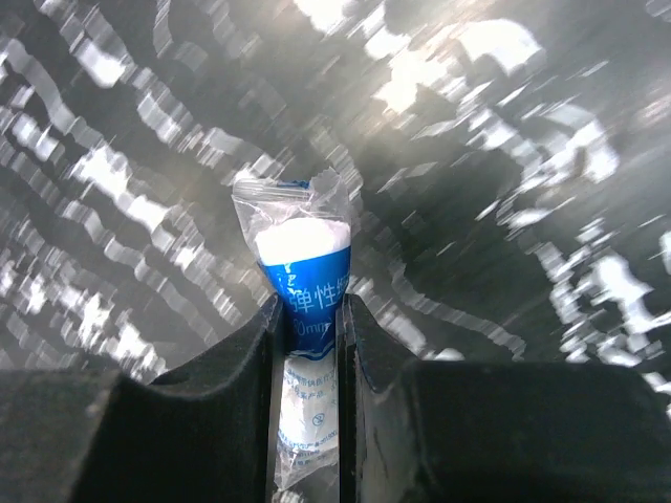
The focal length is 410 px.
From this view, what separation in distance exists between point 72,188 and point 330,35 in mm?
181

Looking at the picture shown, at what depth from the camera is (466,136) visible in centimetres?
16.9

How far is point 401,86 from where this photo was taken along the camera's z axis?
0.170m

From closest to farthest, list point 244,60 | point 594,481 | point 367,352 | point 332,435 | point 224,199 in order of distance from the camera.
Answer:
point 594,481
point 367,352
point 332,435
point 244,60
point 224,199

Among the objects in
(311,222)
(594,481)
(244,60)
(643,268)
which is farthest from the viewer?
(244,60)

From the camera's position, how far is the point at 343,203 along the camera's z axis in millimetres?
130

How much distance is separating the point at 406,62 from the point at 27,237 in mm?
267

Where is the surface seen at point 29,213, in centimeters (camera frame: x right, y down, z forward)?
(-19.9, -2.7, 26.5)

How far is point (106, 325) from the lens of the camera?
0.279 meters

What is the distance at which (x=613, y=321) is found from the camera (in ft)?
0.578

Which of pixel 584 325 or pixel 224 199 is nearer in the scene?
pixel 584 325

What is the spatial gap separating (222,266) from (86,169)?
0.327 ft

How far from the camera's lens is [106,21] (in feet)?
0.661

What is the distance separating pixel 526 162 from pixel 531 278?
0.166 ft

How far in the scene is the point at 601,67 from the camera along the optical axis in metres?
0.147

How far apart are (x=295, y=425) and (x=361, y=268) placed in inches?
3.42

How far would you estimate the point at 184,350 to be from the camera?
264 millimetres

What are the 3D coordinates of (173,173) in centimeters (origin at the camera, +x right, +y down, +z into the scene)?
(-8.7, -4.4, 22.0)

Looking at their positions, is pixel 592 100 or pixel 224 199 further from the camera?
pixel 224 199

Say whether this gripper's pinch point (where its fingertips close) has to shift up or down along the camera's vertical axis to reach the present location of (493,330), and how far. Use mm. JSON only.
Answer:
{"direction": "down", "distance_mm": 19}

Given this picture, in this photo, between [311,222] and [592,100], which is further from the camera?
[592,100]

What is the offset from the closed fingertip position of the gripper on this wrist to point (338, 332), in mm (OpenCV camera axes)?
(9, 6, -29)

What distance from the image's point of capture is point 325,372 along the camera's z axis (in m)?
0.136

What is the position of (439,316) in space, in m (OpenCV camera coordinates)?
(0.050, 0.030, 0.201)

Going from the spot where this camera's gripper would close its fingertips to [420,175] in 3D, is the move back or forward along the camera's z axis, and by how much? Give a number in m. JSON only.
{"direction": "forward", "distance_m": 0.031}

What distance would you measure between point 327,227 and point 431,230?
3.16 inches

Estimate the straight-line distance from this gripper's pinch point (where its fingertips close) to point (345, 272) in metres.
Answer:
0.024
